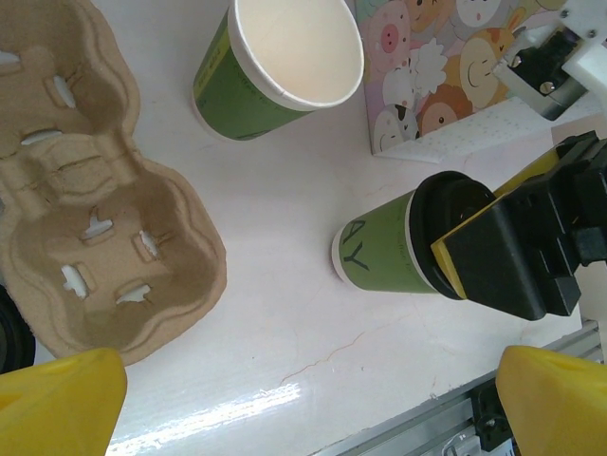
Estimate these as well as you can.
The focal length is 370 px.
Input: In a camera coordinate system whose z axis points into the scene, would the black lid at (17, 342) sit at a lower z than the paper cup at (283, 61)?
Output: yes
Input: Assuming x increases rightward, does the brown pulp cup carrier have a smaller x-coordinate than the image's centre pixel?
Output: yes
Input: If this photo were printed on thin paper and viewed from the back against a light, which side would the brown pulp cup carrier be on, right or left?
Output: right
Input: Which way should a virtual pan shift the view, left or right, so that the black lid drifts toward the edge?
Output: right
Input: Towing the black lid and the paper cup at (283, 61) away from the lens together, is the black lid the trailing one?
Output: yes
Input: Sorting detections by x ascending, would the black lid come before or after an object sitting exactly at the image centre?
Output: before
